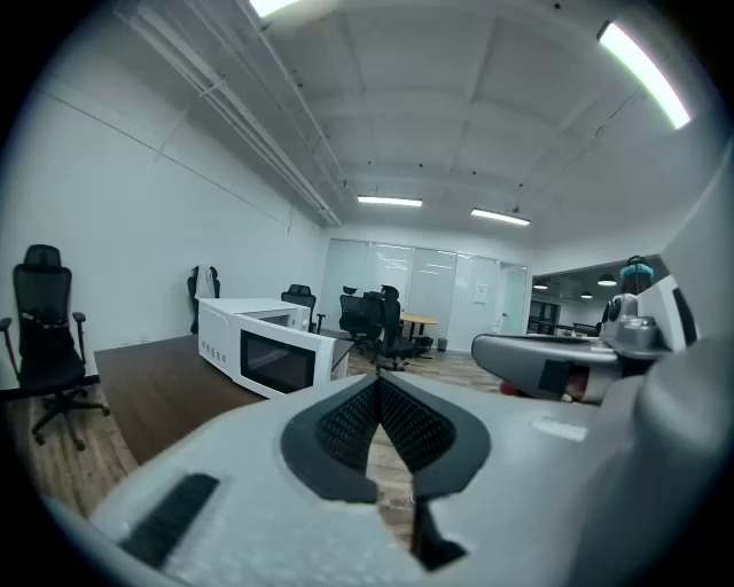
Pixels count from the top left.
Prompt: distance camera the microwave at pixel (258, 345)
Tell me briefly.
Response: Roughly 0.45 m from the viewpoint.

Prompt: If you stretched a string from pixel (353, 289) straight to the microwave at pixel (258, 345), how long would it be? Answer in a sentence.
Response: It's about 3.24 m.

Prompt: Find the depth of pixel (420, 308). Tell me briefly.
Response: Roughly 3.94 m from the viewpoint.

Prompt: How far is pixel (473, 143) from where the picture was taken? Tell me briefly.
Response: Looks like 2.07 m.

